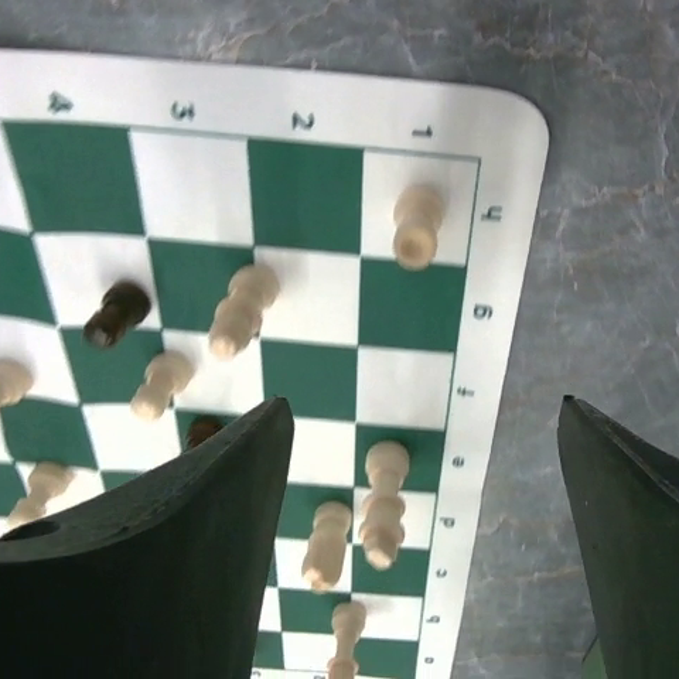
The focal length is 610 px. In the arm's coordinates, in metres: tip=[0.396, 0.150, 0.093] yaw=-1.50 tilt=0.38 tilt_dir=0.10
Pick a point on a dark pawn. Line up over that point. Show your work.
Dark pawn: pixel (123, 310)
Where the gripper would land: (427, 284)
Offset right in the image: about -0.105 m
Offset up in the image: about -0.004 m
Image right, in the arm's axes = (cos(yaw), sin(yaw)) = (cos(-1.50), sin(-1.50)) = (0.071, -0.997)
Image up, in the arm's axes = (-sin(yaw), cos(yaw)) = (0.997, 0.071)
Move = offset right * image right + offset up * image up = -0.105 * (0.071, -0.997) + (-0.004) * (0.997, 0.071) = (-0.011, 0.104) m
Target = tip + move = (0.396, 0.150) + (-0.011, 0.104) = (0.385, 0.254) m
Length of the move = sqrt((-0.011)^2 + 0.104^2) = 0.105 m
Lined up already (within 0.02 m)? 0.105 >= 0.02, so no
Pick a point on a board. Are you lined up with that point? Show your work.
Board: pixel (48, 173)
Where the gripper would land: (427, 284)
Offset right in the image: about -0.122 m
Offset up in the image: about 0.041 m
Image right, in the arm's axes = (cos(yaw), sin(yaw)) = (cos(-1.50), sin(-1.50)) = (0.071, -0.997)
Image up, in the arm's axes = (-sin(yaw), cos(yaw)) = (0.997, 0.071)
Move = offset right * image right + offset up * image up = -0.122 * (0.071, -0.997) + 0.041 * (0.997, 0.071) = (0.032, 0.125) m
Target = tip + move = (0.396, 0.150) + (0.032, 0.125) = (0.428, 0.275) m
Length of the move = sqrt(0.032^2 + 0.125^2) = 0.129 m
Lined up (within 0.02 m)? 0.129 >= 0.02, so no
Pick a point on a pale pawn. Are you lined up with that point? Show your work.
Pale pawn: pixel (7, 378)
Where the gripper would land: (427, 284)
Offset right in the image: about -0.161 m
Offset up in the image: about -0.036 m
Image right, in the arm's axes = (cos(yaw), sin(yaw)) = (cos(-1.50), sin(-1.50)) = (0.071, -0.997)
Image up, in the arm's axes = (-sin(yaw), cos(yaw)) = (0.997, 0.071)
Move = offset right * image right + offset up * image up = -0.161 * (0.071, -0.997) + (-0.036) * (0.997, 0.071) = (-0.047, 0.158) m
Target = tip + move = (0.396, 0.150) + (-0.047, 0.158) = (0.349, 0.308) m
Length of the move = sqrt((-0.047)^2 + 0.158^2) = 0.165 m
Lined up (within 0.02 m)? 0.165 >= 0.02, so no
